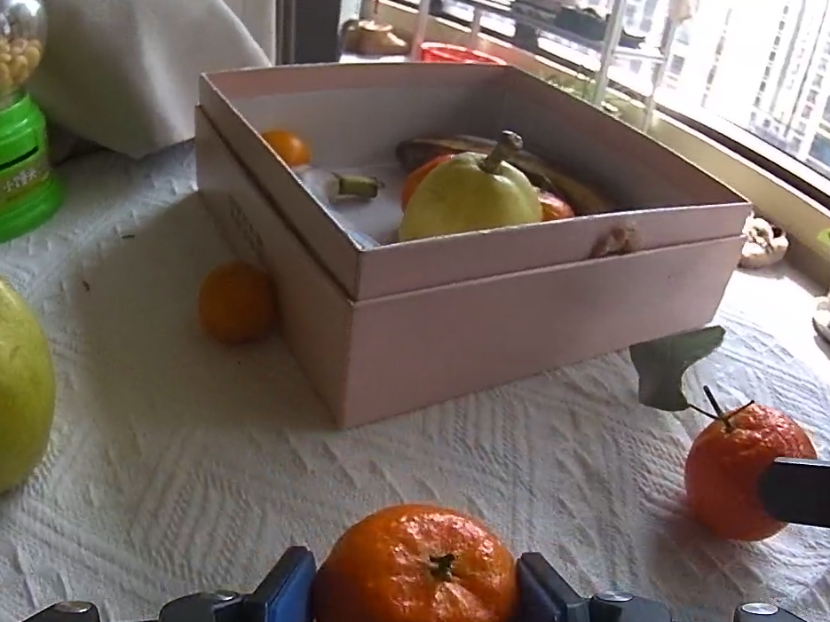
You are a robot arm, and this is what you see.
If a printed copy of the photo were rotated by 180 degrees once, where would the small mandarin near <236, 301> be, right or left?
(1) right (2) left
(1)

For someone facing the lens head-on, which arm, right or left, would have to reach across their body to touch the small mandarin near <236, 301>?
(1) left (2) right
(1)

